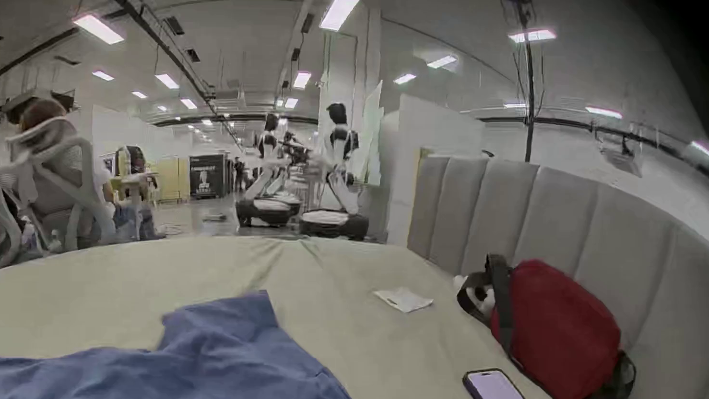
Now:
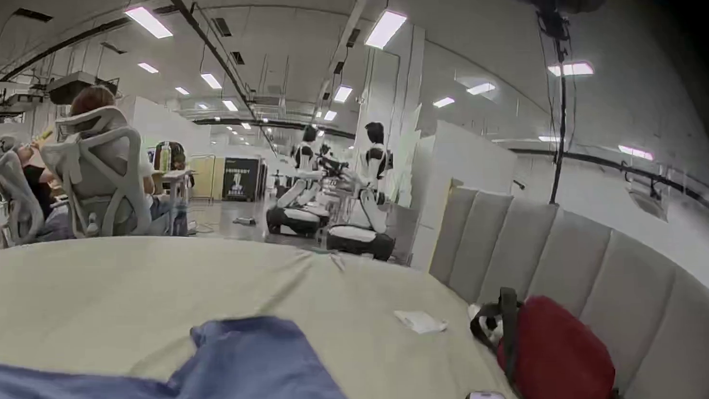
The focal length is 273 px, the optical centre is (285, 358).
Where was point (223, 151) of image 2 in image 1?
[187, 150]
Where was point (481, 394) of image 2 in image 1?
[480, 373]
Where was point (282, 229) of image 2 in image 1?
[253, 221]
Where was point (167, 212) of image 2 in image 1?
[131, 219]
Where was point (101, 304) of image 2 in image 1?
[64, 322]
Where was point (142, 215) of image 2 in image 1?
[105, 224]
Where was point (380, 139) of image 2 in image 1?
[343, 120]
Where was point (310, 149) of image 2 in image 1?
[273, 137]
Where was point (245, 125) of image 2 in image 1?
[206, 122]
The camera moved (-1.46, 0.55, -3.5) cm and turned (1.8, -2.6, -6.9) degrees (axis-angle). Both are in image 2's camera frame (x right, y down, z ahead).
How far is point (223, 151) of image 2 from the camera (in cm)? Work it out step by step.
Same point in image 1: (187, 150)
Lens distortion: too large to triangulate
Estimated depth ≈ 554.9 cm
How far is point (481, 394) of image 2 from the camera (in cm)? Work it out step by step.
Same point in image 1: (480, 373)
Lens distortion: too large to triangulate
Estimated depth ≈ 32.5 cm
